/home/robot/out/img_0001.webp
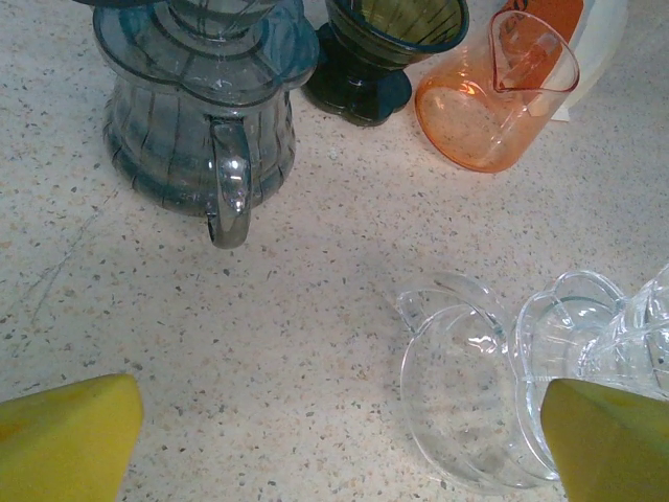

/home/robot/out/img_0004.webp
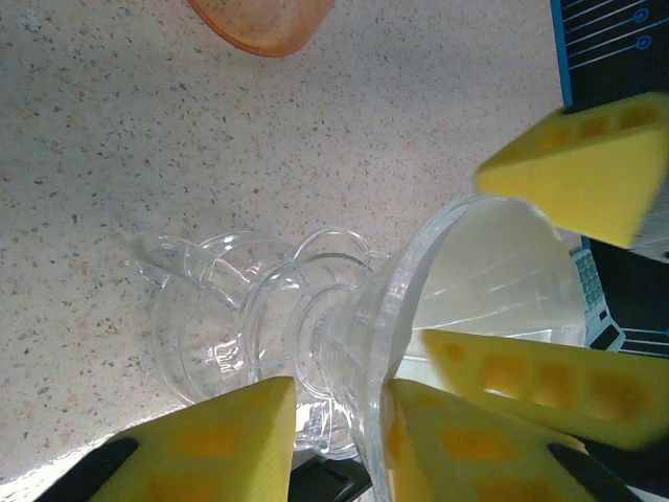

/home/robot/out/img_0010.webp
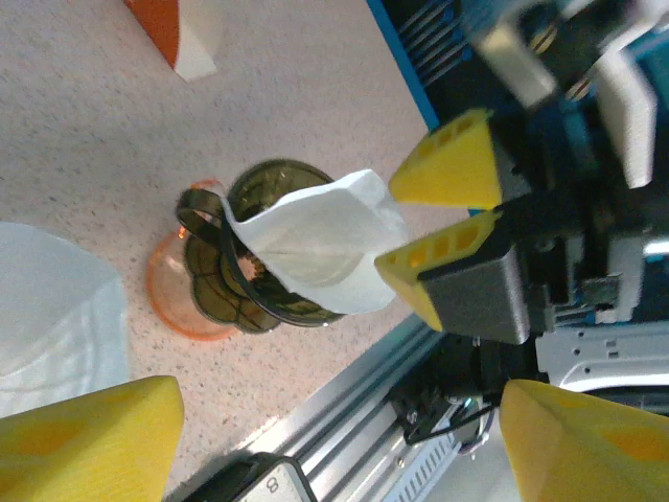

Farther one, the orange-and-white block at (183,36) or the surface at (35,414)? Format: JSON {"estimate": "orange-and-white block at (183,36)"}
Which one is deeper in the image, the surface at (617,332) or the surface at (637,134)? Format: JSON {"estimate": "surface at (617,332)"}
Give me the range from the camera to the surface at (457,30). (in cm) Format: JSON {"estimate_cm": 68.9}
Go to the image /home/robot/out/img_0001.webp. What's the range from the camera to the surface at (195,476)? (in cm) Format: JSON {"estimate_cm": 19.5}
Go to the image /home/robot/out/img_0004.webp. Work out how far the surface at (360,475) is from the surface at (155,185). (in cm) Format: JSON {"estimate_cm": 22.1}
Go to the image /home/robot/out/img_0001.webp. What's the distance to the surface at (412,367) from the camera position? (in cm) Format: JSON {"estimate_cm": 25.4}
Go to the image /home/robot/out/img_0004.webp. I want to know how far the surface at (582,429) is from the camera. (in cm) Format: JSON {"estimate_cm": 8.3}
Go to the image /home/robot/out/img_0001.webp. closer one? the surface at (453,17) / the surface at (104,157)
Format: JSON {"estimate": "surface at (104,157)"}
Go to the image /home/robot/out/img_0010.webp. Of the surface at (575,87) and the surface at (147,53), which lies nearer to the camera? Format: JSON {"estimate": "surface at (575,87)"}
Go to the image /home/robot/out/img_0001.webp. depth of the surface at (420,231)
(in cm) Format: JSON {"estimate_cm": 29.5}
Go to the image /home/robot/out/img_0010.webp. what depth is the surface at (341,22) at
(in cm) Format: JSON {"estimate_cm": 63.9}
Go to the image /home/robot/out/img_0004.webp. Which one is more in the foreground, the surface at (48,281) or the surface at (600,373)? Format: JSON {"estimate": "surface at (600,373)"}
